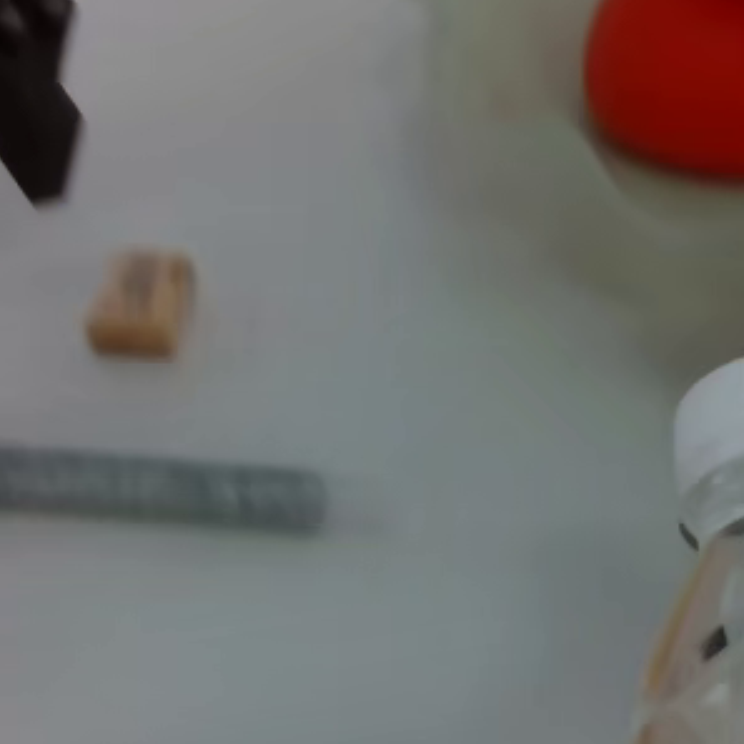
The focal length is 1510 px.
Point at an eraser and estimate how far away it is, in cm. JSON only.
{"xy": [141, 301], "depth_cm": 40.4}
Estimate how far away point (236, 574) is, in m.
0.353
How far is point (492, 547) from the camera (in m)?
0.365
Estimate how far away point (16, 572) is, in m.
0.349
